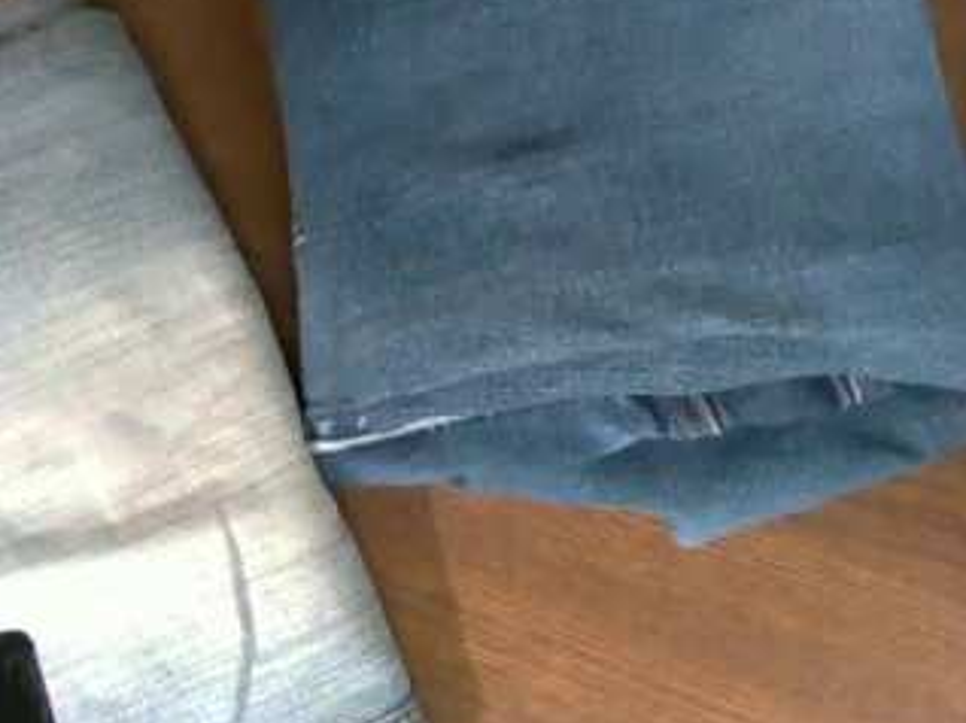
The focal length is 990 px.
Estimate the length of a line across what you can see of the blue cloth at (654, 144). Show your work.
True size ≈ 18.1 cm
Edges: (297, 182), (950, 114)
Size in pixels = √((950 − 297)² + (182 − 114)²) = 657 px
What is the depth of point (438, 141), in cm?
25.8
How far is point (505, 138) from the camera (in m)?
0.258
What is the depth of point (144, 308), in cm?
27.4
